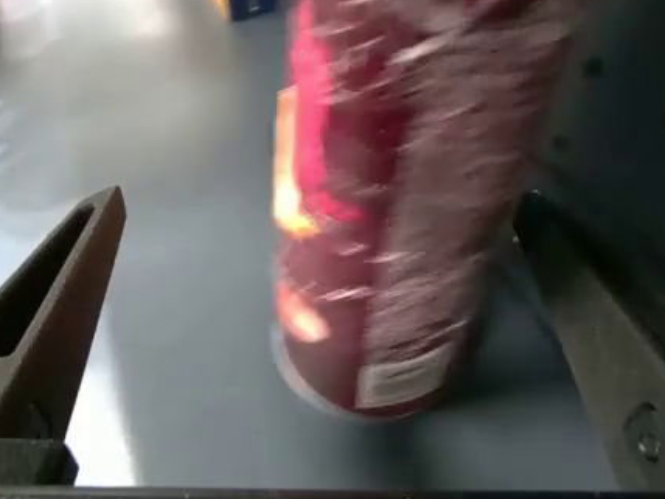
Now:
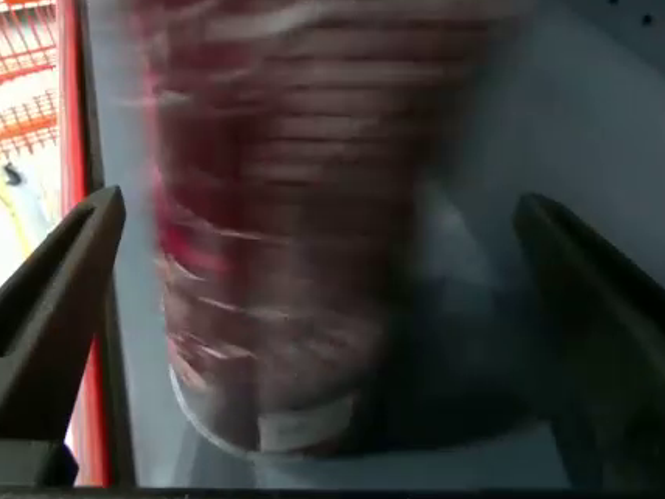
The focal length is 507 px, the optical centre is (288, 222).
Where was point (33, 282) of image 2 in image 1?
on the gripper
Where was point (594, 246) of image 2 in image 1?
on the gripper
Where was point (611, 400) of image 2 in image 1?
on the gripper
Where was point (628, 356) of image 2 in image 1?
on the gripper
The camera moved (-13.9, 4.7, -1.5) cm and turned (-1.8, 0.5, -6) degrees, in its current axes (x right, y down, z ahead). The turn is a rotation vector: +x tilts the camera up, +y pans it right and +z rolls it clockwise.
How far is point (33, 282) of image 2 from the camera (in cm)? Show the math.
Same point in image 1: it moves with the camera, so can't triangulate
Depth by eye ~ 8.9 cm
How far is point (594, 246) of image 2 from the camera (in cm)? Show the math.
Same point in image 1: it moves with the camera, so can't triangulate
Depth by eye ~ 9.7 cm
